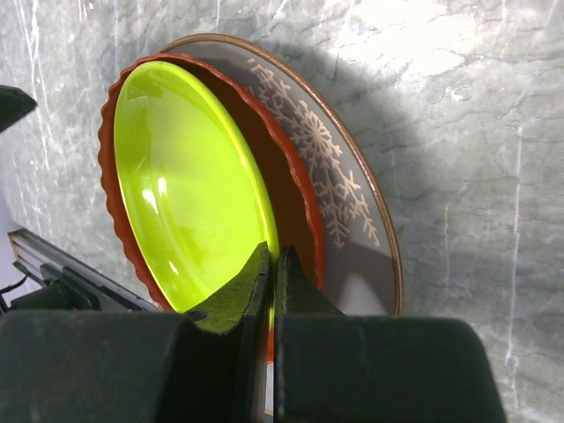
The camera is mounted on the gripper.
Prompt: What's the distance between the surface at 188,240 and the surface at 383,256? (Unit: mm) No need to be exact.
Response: 137 mm

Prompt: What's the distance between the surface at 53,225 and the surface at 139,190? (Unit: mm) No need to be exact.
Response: 340 mm

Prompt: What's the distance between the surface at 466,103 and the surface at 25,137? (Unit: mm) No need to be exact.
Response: 519 mm

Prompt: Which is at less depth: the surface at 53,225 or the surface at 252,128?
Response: the surface at 252,128

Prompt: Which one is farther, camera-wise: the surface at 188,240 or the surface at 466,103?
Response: the surface at 188,240

